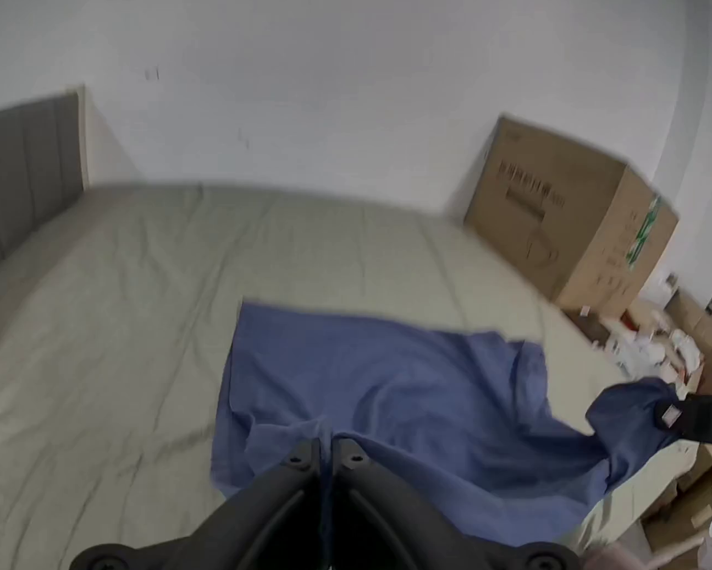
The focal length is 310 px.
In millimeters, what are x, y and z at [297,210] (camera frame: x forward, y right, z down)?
(905, -170, -222)

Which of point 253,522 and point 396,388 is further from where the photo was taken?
point 396,388

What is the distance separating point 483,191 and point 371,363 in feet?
3.417

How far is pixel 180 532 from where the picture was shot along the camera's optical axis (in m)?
0.193

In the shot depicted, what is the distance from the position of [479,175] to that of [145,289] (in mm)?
1260

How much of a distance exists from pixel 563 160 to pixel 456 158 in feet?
1.442

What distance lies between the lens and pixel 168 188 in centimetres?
88.1

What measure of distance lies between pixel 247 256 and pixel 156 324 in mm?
259

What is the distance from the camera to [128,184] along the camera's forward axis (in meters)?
0.867

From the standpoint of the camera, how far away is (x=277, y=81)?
33.69 inches

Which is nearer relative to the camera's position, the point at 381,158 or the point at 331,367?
the point at 331,367

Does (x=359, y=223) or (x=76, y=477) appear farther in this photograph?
(x=359, y=223)

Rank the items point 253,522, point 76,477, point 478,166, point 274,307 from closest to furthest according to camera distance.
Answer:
1. point 253,522
2. point 76,477
3. point 274,307
4. point 478,166

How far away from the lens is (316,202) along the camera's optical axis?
101.2 cm

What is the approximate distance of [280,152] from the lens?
99.5 cm

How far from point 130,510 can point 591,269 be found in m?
1.139

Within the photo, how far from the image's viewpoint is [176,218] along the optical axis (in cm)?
70.2

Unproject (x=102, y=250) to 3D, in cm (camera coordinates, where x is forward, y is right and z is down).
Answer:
(52.0, -53.6, -8.9)

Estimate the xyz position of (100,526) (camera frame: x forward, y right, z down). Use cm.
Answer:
(16.2, -23.6, 22.4)

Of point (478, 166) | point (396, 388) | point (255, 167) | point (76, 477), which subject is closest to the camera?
point (76, 477)

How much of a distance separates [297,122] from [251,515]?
1.091 meters

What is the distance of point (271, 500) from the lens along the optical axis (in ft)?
0.209

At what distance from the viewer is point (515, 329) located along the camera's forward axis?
651 mm
